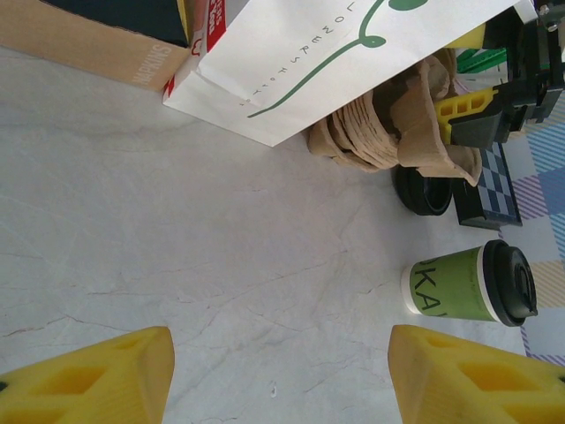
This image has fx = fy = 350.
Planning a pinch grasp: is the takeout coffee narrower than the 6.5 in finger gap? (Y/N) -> Y
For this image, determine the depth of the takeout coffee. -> roughly 13.8 in
